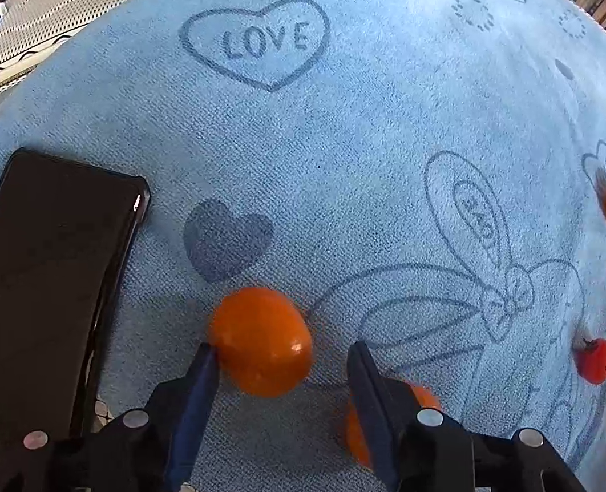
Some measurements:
How much more remote from the camera is the spot at pixel (524, 426) than the spot at pixel (528, 464)?
Answer:
~84 millimetres.
How much more remote from the camera is the spot at pixel (348, 227) than the spot at pixel (332, 464)?
Answer:
~32 millimetres.
How much more remote from the camera is the spot at pixel (471, 194) than the spot at pixel (77, 387)?
Answer:
~75 millimetres.
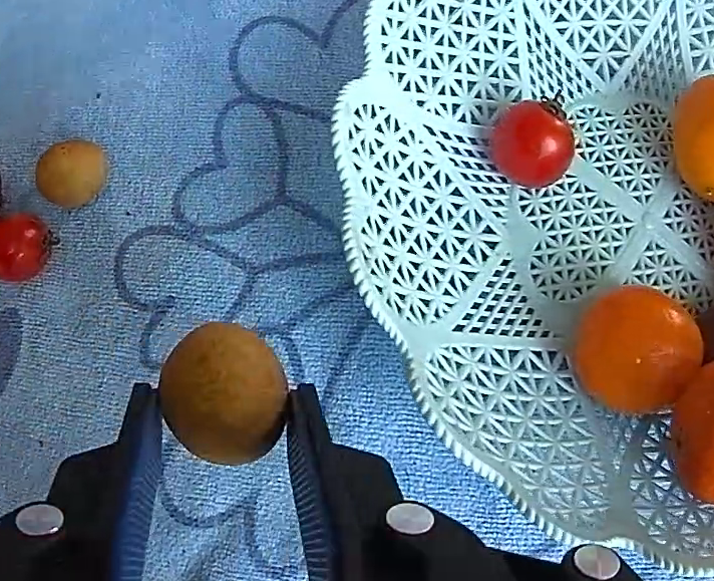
How much more remote from the camera is the spot at pixel (466, 245) than the spot at pixel (646, 462)?
Answer:
~31 millimetres.
How much more remote from the camera is the spot at pixel (513, 186) than the spot at pixel (297, 577)?
Answer:
~33 millimetres.
How much more remote from the camera is the spot at pixel (698, 106) than the spot at pixel (415, 517)?
Answer:
~100 millimetres.
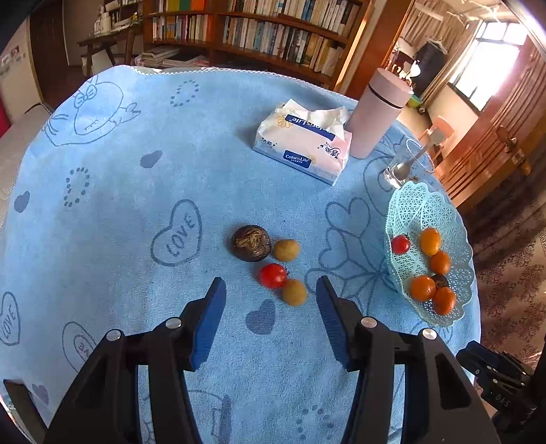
How much more remote from the camera is the spot at pixel (233, 48) than the spot at pixel (357, 153)?
Answer:
~639 millimetres.
How much more remote from the camera is the spot at pixel (432, 112) than the spot at pixel (245, 84)?
Answer:
~2390 millimetres.
How much more remote from the camera is the spot at pixel (359, 145) than the spot at pixel (322, 130)?
Answer:
~53 millimetres.
